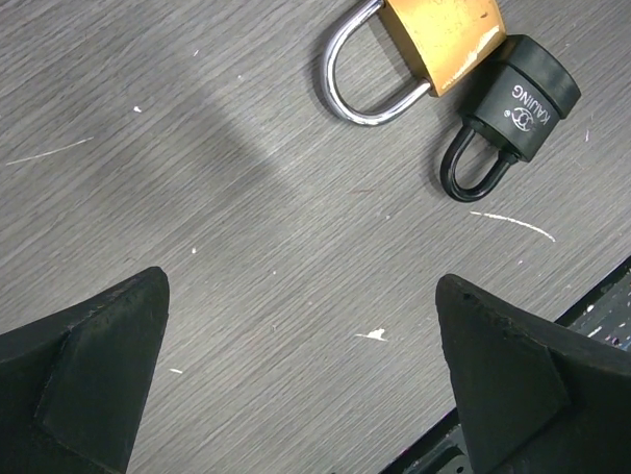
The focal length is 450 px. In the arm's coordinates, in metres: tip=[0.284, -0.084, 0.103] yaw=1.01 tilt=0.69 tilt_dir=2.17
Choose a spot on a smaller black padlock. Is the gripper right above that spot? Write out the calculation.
Smaller black padlock: at (523, 96)
Spot straight below the gripper: (245, 220)
Error right in the image ~ 0.144 m
Error up in the image ~ 0.063 m
Image right, in the arm's axes = (cos(yaw), sin(yaw)) = (cos(1.01), sin(1.01)) = (0.532, 0.847)
Image up, in the arm's axes = (-sin(yaw), cos(yaw)) = (-0.847, 0.532)
Move = error right * image right + error up * image up = 0.144 * (0.532, 0.847) + 0.063 * (-0.847, 0.532) = (0.023, 0.155) m
Target = tip + move = (0.284, -0.084) + (0.023, 0.155) = (0.307, 0.071) m
Distance to move = sqrt(0.023**2 + 0.155**2) = 0.157 m
Lined up (within 0.02 m)? 0.157 >= 0.02, so no
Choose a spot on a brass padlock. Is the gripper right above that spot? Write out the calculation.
Brass padlock: at (437, 7)
Spot straight below the gripper: (245, 220)
Error right in the image ~ 0.093 m
Error up in the image ~ 0.104 m
Image right, in the arm's axes = (cos(yaw), sin(yaw)) = (cos(1.01), sin(1.01)) = (0.532, 0.847)
Image up, in the arm's axes = (-sin(yaw), cos(yaw)) = (-0.847, 0.532)
Move = error right * image right + error up * image up = 0.093 * (0.532, 0.847) + 0.104 * (-0.847, 0.532) = (-0.039, 0.134) m
Target = tip + move = (0.284, -0.084) + (-0.039, 0.134) = (0.245, 0.050) m
Distance to move = sqrt((-0.039)**2 + 0.134**2) = 0.140 m
Lined up (within 0.02 m)? 0.140 >= 0.02, so no
